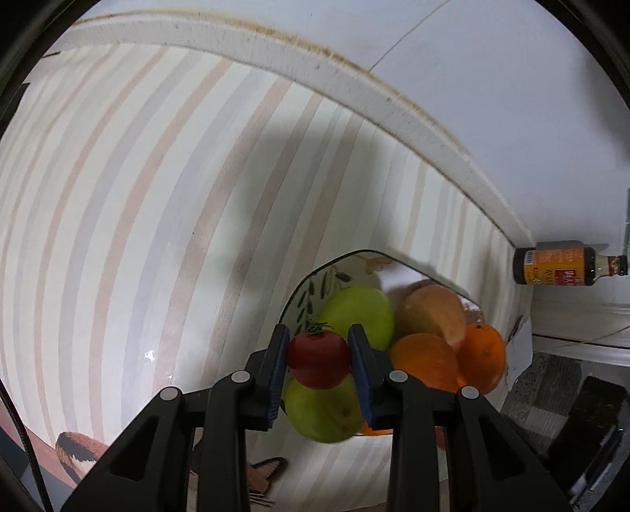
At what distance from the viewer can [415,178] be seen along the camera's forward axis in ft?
0.775

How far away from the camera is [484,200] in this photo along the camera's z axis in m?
0.268

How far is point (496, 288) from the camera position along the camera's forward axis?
1.007ft

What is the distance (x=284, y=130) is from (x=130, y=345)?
21.6 cm

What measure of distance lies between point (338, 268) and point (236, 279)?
74mm

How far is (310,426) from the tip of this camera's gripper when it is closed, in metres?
0.058

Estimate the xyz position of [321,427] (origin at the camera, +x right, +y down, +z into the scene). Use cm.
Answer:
(0.3, 9.2, 11.7)

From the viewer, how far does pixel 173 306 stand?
0.152 metres

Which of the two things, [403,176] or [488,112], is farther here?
[403,176]

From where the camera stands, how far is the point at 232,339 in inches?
6.64

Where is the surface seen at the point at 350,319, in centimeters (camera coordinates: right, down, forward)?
(2.0, 3.1, 14.5)

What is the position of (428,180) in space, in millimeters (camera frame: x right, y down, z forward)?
(129, -101, 244)

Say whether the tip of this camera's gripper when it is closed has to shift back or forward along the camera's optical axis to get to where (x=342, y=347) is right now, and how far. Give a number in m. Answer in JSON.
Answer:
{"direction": "back", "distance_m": 0.019}

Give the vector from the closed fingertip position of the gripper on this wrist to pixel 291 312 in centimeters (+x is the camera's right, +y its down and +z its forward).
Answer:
(-1.7, -0.5, 2.8)

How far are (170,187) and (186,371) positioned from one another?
140 mm

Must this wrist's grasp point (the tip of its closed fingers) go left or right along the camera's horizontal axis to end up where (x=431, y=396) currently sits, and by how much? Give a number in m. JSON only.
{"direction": "right", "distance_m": 0.041}

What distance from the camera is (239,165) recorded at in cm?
17.0

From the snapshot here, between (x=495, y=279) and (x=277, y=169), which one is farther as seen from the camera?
(x=495, y=279)

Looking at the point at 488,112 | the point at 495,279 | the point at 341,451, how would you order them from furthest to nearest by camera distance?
1. the point at 495,279
2. the point at 341,451
3. the point at 488,112

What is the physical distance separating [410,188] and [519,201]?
187 millimetres

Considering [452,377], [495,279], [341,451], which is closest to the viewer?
[452,377]

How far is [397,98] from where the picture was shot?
178 millimetres

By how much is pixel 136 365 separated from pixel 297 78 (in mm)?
288

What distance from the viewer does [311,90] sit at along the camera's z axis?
191mm

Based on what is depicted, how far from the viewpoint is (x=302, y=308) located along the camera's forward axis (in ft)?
0.552

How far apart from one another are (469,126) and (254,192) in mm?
219
